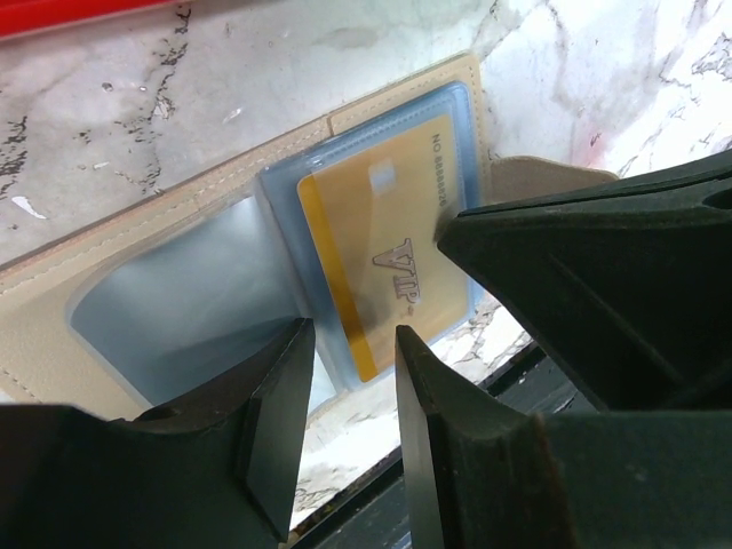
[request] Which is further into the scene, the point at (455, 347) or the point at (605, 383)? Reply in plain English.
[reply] The point at (455, 347) is the more distant one.
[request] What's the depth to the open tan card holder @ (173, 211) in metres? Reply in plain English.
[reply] About 0.114m.
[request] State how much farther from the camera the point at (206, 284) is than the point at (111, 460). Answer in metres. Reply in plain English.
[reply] That's about 0.088m.
